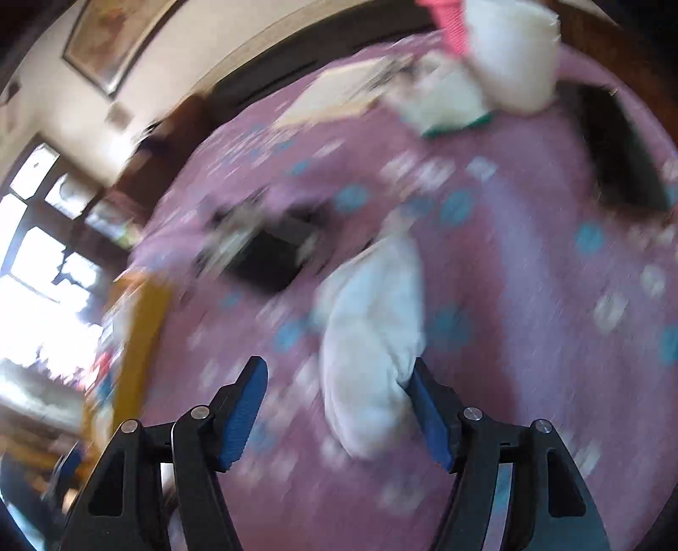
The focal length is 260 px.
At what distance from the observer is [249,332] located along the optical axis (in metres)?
0.195

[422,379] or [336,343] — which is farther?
[336,343]

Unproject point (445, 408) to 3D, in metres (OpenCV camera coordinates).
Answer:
(0.038, 0.039, 0.077)

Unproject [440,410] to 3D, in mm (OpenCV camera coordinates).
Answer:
(36, 40, 77)

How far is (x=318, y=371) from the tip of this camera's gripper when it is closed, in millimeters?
28

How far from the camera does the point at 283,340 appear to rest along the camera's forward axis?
175mm

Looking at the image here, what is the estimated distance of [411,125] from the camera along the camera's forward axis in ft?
0.631

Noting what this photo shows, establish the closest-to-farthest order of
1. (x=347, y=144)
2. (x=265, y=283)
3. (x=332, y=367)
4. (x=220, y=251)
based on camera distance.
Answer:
(x=332, y=367), (x=220, y=251), (x=265, y=283), (x=347, y=144)

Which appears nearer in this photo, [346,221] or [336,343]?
[336,343]

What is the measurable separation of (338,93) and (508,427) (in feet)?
1.360

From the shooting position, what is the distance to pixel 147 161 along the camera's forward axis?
3.453 ft

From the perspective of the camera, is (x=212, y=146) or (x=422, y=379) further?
(x=212, y=146)

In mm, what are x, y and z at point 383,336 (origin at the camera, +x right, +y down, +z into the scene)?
(22, 20, 115)

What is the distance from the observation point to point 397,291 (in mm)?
126

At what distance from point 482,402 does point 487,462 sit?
0.058m

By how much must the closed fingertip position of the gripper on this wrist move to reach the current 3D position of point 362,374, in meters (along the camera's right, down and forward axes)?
(0.011, -0.001, -0.019)

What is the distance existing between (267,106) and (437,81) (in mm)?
438

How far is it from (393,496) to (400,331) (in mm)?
87

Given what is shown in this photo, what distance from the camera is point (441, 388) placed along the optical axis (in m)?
0.089

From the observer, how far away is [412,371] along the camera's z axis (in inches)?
4.23

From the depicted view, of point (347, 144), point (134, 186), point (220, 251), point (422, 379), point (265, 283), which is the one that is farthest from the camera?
point (134, 186)

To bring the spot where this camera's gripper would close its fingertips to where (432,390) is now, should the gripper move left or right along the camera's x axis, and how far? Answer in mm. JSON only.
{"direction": "right", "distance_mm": 35}

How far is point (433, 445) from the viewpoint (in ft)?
0.244

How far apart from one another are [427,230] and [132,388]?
14.06 inches

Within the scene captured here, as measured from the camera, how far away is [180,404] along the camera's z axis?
8.14 inches

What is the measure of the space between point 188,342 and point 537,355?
0.931 feet

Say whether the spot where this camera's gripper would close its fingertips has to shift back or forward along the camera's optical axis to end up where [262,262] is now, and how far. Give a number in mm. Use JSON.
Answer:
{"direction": "forward", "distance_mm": 42}
